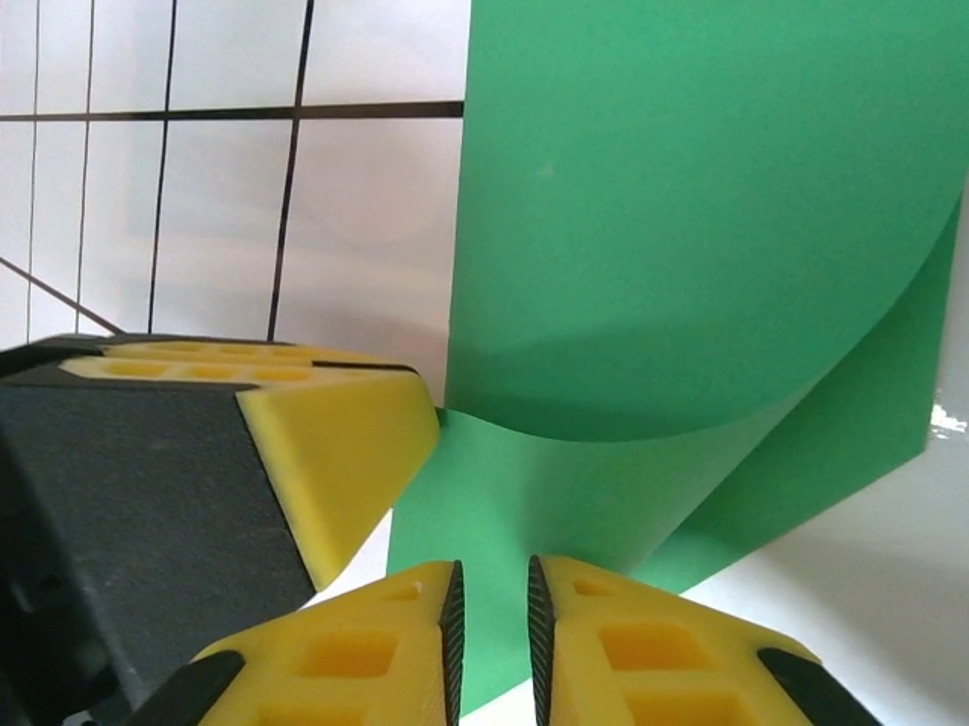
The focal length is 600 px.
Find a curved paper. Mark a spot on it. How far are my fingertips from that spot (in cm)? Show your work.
Where the fingertips would meet: pixel (497, 589), depth: about 9.3 cm
Curved paper: pixel (682, 227), depth: about 10.5 cm
Ahead = object depth - fingertip depth = 10.5 - 9.3 = 1.2 cm
Right of the fingertips: about 3.3 cm
Down from the fingertips: about -5.9 cm
Straight-line distance = sqrt(ahead^2 + right^2 + down^2) = sqrt(1.2^2 + 3.3^2 + (-5.9)^2) = 6.9 cm
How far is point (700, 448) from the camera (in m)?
0.100
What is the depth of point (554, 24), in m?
0.122
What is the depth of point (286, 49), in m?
0.187
